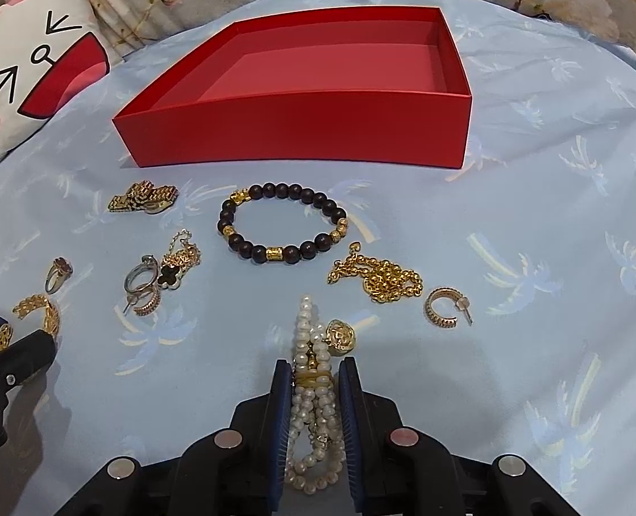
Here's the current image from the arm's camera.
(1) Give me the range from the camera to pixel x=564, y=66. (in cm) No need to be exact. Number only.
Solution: 26
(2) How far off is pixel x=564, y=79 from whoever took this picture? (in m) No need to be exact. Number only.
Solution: 0.26
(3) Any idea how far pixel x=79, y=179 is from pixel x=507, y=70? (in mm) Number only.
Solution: 419
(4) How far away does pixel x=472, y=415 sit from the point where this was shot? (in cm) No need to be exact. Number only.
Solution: 11
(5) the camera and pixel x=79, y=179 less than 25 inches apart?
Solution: yes
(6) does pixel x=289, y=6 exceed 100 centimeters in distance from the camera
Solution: no
